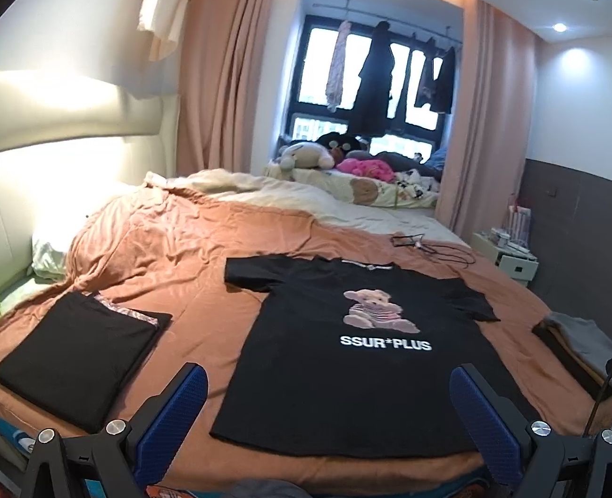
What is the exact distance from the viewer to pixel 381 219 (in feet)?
5.174

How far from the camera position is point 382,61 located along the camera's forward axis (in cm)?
185.1

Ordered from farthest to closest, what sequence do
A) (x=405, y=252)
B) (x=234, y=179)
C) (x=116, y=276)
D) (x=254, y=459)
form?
1. (x=234, y=179)
2. (x=405, y=252)
3. (x=116, y=276)
4. (x=254, y=459)

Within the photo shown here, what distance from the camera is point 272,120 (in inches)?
71.95

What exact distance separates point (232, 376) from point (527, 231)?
212.8cm

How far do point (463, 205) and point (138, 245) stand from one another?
1886 mm

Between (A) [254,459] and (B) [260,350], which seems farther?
(B) [260,350]

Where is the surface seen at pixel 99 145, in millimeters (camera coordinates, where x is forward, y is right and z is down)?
(941, -866, -458)

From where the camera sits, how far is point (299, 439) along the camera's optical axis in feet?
1.041

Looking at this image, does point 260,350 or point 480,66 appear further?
point 480,66

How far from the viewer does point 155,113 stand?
1.478m

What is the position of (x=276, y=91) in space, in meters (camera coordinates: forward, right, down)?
(1.753, -0.209, -1.060)

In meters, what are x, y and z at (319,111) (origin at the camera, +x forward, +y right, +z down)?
(2.416, 0.105, -1.238)

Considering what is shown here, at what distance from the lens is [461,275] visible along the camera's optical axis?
905 mm

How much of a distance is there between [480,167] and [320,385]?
1.894 metres

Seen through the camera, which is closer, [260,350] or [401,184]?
[260,350]

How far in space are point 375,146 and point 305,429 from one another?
2574 mm

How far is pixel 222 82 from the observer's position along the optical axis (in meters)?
1.603

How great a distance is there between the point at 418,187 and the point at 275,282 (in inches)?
61.16

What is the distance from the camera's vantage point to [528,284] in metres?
1.590

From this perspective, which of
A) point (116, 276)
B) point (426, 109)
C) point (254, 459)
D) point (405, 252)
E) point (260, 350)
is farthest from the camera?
point (426, 109)

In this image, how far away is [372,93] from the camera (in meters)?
1.921

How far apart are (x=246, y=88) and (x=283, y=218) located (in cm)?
107.1
